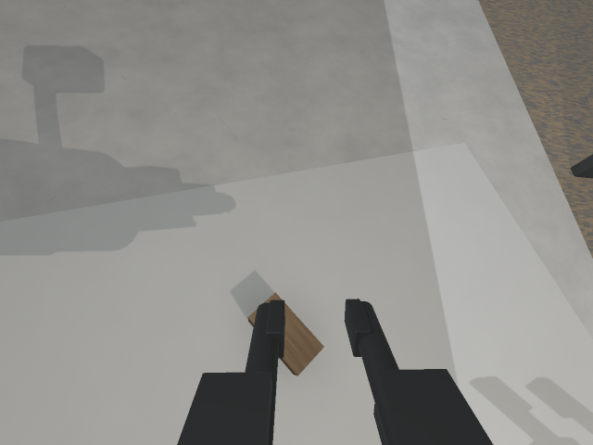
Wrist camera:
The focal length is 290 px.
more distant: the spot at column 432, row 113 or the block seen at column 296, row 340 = spot at column 432, row 113
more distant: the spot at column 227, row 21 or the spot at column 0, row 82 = spot at column 227, row 21
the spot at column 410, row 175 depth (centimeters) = 32.3
